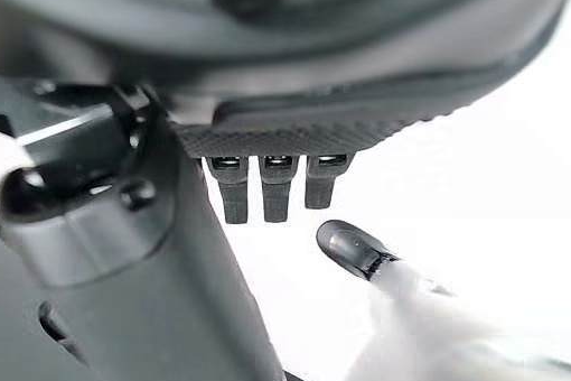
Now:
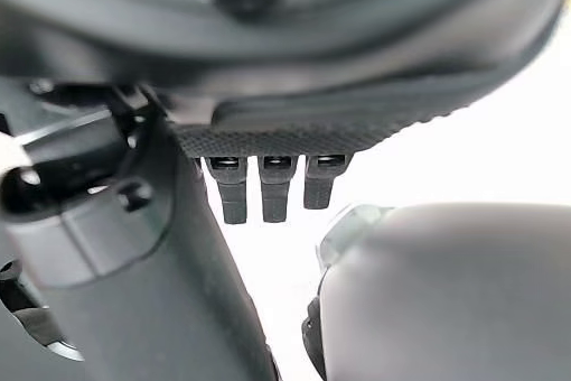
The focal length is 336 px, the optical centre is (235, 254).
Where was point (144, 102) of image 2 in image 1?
on the gripper
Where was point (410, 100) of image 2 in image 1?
on the gripper
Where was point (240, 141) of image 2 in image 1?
on the gripper
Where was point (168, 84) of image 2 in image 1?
on the gripper
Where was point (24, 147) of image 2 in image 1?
on the gripper
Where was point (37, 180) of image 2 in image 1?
on the gripper
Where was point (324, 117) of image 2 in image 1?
on the gripper
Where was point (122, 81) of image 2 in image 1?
on the gripper
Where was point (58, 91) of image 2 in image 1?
on the gripper
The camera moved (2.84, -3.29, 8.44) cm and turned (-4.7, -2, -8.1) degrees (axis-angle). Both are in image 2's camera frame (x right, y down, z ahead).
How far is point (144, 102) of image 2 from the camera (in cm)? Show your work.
Same point in image 1: it moves with the camera, so can't triangulate
Depth by eye ≈ 5.9 cm
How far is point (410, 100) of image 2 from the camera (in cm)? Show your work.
Same point in image 1: it moves with the camera, so can't triangulate
Depth by eye ≈ 5.5 cm
